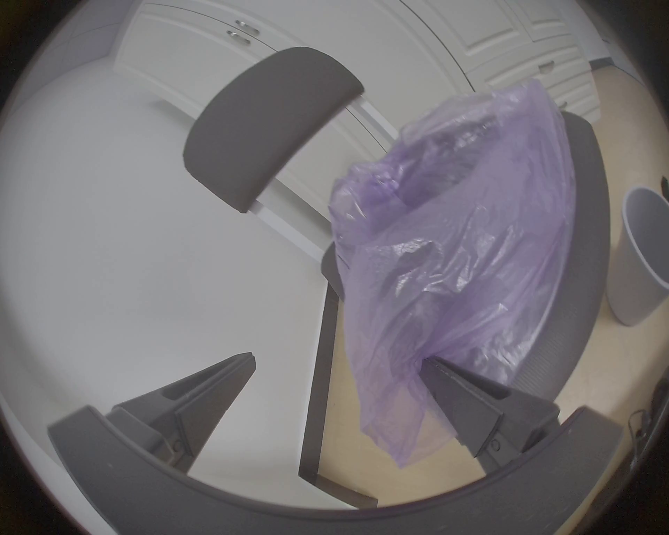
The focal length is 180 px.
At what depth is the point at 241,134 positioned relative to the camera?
250 millimetres

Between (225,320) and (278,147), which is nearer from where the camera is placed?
(278,147)

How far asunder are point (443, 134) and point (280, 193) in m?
0.811

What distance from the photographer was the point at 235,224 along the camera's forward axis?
72.6cm

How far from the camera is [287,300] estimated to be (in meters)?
0.761

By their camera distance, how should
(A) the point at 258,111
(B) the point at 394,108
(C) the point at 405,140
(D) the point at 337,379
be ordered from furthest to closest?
(D) the point at 337,379 > (B) the point at 394,108 > (A) the point at 258,111 > (C) the point at 405,140

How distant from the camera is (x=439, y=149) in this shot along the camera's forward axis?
7.91 inches

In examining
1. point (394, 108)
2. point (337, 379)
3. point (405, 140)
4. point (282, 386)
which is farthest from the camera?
point (337, 379)

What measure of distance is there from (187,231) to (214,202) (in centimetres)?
20.0

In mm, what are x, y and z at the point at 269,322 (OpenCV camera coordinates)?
(-253, 209, 661)

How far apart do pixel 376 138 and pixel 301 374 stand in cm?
93.1

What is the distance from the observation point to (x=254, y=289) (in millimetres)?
674

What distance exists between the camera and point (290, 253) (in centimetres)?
88.8

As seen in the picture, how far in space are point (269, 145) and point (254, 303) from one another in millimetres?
553

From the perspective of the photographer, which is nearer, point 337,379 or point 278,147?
point 278,147

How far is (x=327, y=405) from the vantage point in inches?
25.32

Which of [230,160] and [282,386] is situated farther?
[282,386]

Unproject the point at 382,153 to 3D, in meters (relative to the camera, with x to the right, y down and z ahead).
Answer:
(0.173, -0.423, 0.582)

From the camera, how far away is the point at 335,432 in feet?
1.773

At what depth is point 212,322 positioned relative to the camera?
0.509 m

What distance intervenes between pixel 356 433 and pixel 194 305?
0.699 metres

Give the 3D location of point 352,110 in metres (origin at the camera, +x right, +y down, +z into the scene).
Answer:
(0.057, -0.523, 0.479)

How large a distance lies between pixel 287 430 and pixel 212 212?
35.75 inches
